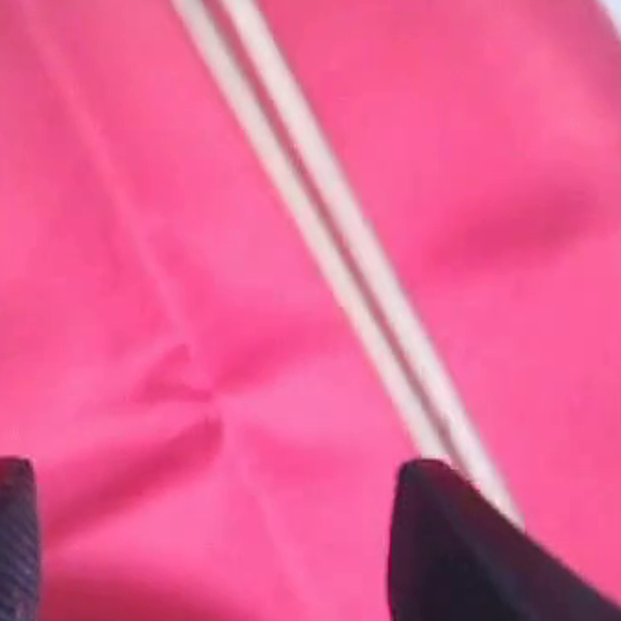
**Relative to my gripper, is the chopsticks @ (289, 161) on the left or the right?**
right

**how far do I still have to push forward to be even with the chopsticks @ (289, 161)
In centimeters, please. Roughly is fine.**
Roughly 11 centimeters.

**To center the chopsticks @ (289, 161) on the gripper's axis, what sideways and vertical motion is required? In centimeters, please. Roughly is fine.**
Right 2 centimeters, up 2 centimeters.

